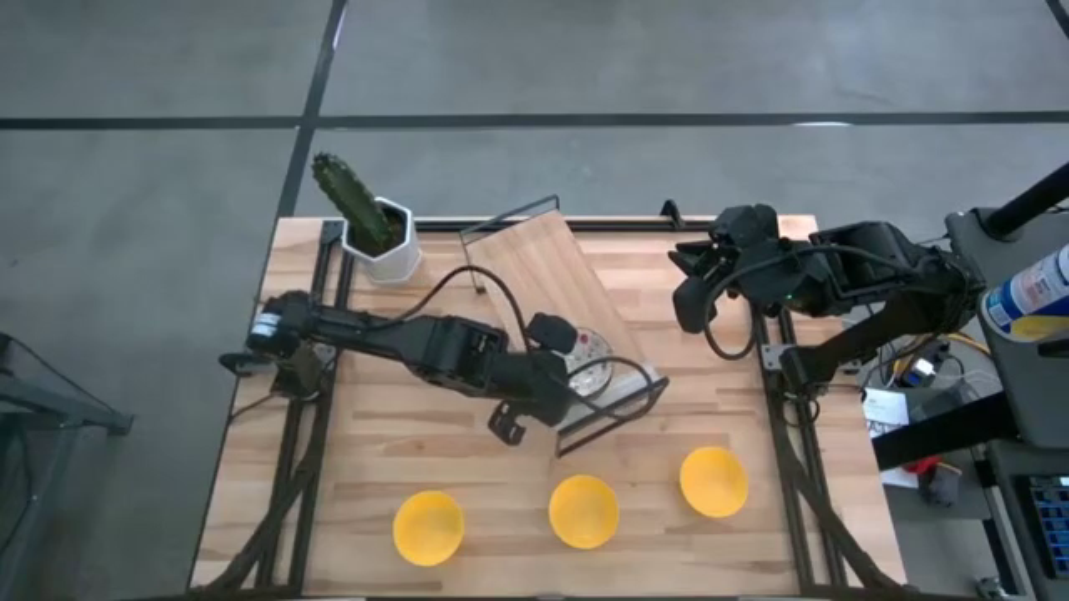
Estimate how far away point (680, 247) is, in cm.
70.9
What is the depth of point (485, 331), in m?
0.61
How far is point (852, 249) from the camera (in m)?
0.53
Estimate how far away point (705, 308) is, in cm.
61.9
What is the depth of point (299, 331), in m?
0.61
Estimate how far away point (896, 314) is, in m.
0.74
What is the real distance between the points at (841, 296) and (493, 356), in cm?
36.2
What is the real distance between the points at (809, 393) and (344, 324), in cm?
75.9
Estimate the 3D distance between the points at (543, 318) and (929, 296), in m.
0.50
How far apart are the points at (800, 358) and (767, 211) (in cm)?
34.8
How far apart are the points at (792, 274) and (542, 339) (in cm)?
32.6
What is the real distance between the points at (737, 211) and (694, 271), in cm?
8.6
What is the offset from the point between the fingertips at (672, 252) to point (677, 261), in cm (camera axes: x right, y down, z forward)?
0.1, 1.3, -2.2
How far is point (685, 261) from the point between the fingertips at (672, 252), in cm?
4.5
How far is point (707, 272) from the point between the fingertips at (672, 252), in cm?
7.9
